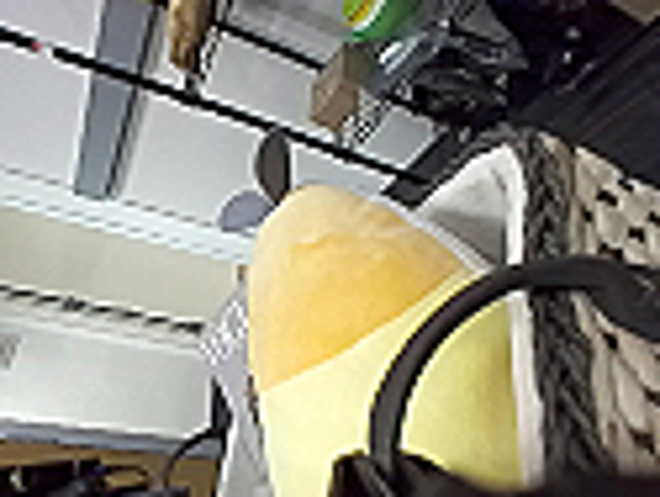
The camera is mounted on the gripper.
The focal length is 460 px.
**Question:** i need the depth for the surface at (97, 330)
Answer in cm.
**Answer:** 281.2 cm.

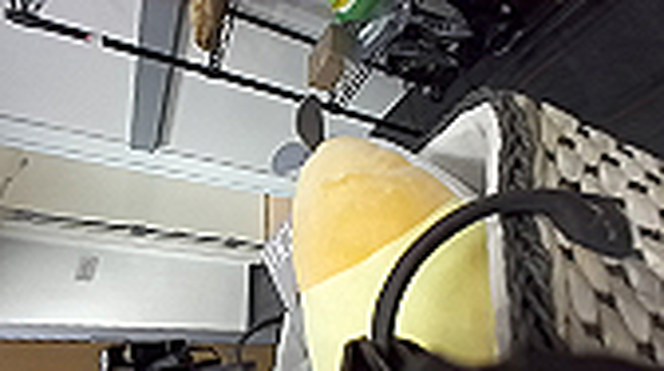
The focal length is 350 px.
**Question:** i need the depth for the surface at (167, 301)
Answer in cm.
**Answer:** 271.9 cm.

